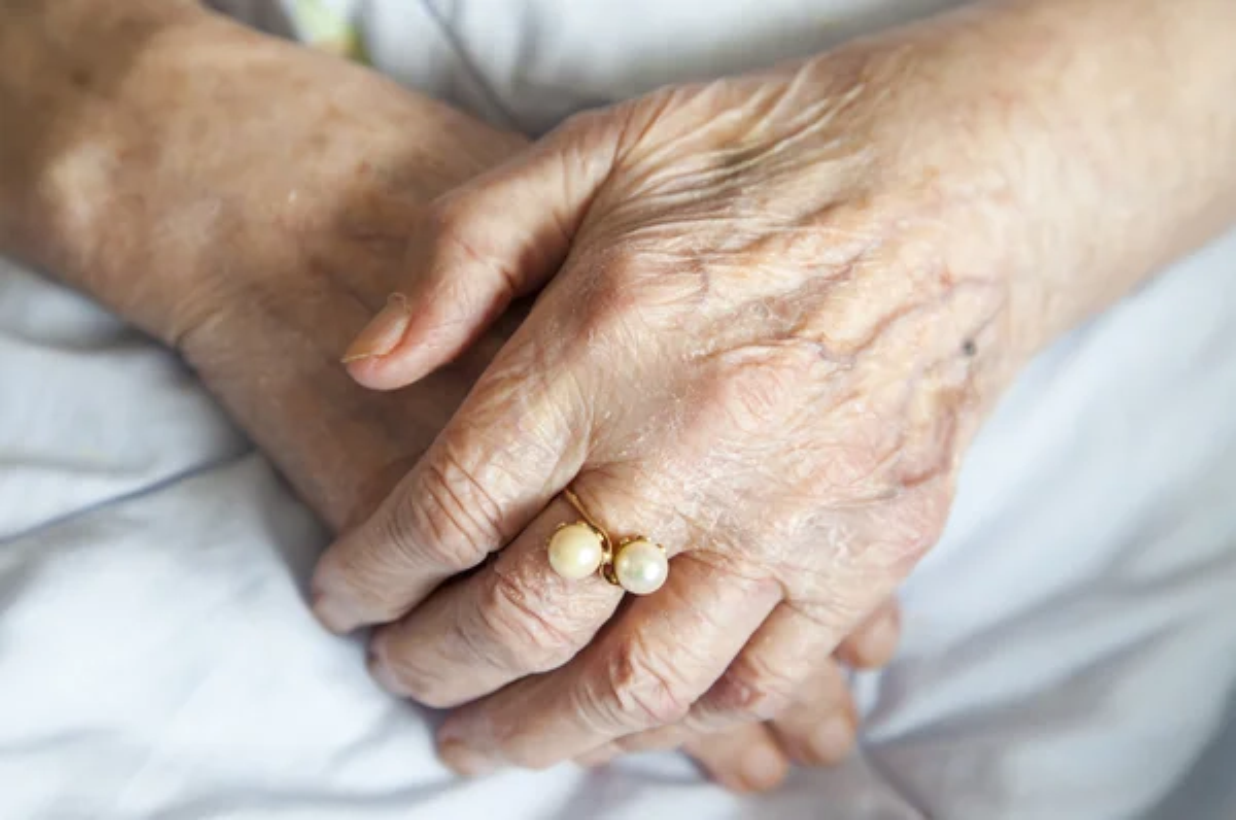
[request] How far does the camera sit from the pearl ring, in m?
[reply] About 0.265 m
